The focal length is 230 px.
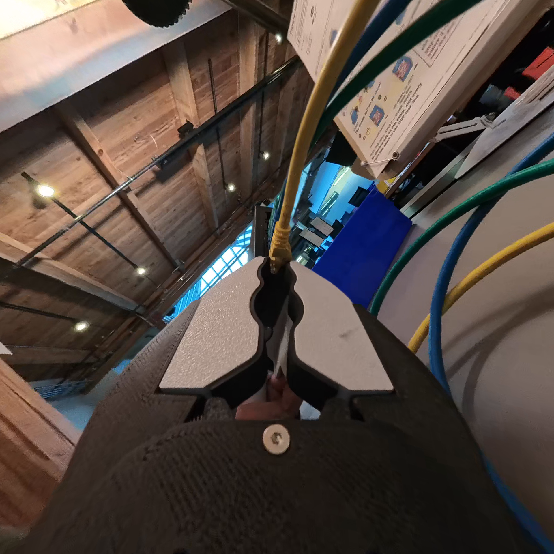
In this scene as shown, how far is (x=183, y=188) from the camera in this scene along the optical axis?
4097 millimetres

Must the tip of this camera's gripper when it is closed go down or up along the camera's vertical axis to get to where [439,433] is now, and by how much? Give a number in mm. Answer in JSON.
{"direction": "down", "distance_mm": 45}

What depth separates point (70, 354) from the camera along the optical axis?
4158mm

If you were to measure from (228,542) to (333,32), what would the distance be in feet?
1.981

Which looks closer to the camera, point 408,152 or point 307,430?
point 307,430

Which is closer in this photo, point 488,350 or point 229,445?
point 229,445

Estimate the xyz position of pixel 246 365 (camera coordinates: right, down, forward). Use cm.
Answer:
(-0.9, 2.7, 7.0)

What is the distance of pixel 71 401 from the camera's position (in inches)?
165.48

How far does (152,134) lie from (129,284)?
2.846 meters

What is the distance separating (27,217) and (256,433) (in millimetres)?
3535

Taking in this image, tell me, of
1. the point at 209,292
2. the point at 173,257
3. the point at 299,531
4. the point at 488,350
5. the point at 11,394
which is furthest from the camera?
the point at 173,257

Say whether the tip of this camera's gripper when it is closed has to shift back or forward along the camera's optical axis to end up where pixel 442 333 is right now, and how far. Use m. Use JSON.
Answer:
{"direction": "forward", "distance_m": 0.023}

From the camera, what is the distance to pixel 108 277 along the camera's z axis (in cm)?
392.6

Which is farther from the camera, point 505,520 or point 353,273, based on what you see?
point 353,273

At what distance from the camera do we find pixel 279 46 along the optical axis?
150.58 inches

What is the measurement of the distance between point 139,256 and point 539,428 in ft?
16.185

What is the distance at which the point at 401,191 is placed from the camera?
6.337ft

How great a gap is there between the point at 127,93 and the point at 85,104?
0.448 m

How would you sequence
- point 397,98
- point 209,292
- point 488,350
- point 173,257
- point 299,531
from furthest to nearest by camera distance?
point 173,257 → point 397,98 → point 488,350 → point 209,292 → point 299,531

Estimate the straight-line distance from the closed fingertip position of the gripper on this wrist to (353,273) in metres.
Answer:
0.253

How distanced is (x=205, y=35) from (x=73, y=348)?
528.5cm

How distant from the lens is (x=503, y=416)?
9.9 centimetres

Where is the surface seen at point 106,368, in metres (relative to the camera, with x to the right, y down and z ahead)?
(-3.427, 1.845, 4.667)

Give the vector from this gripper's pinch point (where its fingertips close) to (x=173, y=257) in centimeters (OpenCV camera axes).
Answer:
(-211.1, -39.0, 459.7)

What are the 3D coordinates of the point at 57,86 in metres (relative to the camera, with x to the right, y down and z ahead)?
(-1.143, -0.993, 1.211)

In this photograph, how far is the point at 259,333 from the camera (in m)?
0.080

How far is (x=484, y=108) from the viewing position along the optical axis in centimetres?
132.7
